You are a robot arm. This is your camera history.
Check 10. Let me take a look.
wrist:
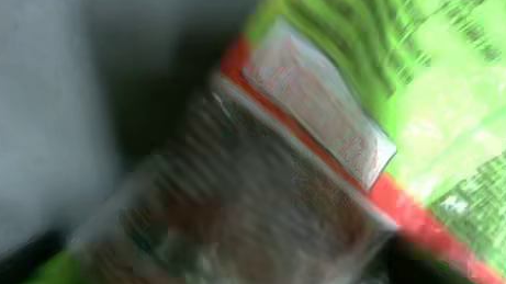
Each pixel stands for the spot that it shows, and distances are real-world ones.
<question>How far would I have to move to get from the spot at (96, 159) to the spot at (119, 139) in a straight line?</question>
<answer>0.4 inches.</answer>
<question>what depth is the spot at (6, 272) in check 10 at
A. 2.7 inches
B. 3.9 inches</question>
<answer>A</answer>
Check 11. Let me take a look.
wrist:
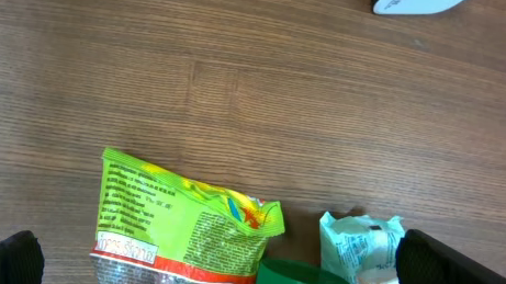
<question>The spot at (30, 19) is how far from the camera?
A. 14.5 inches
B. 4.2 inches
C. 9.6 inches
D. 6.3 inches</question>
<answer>C</answer>
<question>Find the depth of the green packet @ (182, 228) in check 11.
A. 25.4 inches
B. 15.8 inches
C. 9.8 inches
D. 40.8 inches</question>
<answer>C</answer>
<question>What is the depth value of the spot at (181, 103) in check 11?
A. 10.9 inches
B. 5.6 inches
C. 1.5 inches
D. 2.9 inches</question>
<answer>A</answer>
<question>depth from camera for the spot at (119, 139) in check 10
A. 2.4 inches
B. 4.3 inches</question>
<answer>B</answer>
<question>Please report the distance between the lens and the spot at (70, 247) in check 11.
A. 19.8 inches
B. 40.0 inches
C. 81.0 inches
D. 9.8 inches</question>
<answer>D</answer>
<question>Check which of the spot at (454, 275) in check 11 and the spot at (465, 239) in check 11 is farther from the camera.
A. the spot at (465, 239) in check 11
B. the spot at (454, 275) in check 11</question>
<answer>A</answer>
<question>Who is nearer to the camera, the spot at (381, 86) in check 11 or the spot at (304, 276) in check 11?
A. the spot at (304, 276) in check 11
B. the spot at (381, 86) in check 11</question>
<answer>A</answer>
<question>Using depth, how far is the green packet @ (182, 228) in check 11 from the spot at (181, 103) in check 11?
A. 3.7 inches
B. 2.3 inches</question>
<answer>A</answer>
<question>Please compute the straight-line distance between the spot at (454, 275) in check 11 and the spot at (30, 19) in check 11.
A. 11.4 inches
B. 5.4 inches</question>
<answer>A</answer>
